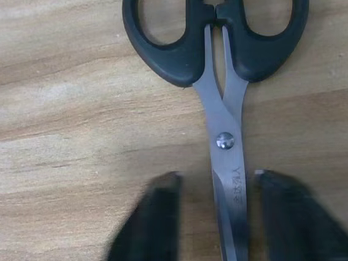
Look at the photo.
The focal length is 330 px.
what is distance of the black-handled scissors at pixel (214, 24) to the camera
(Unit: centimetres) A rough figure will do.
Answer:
It's 13 centimetres away.
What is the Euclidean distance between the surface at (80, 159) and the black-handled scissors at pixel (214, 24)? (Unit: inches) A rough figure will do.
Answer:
Close to 3 inches.
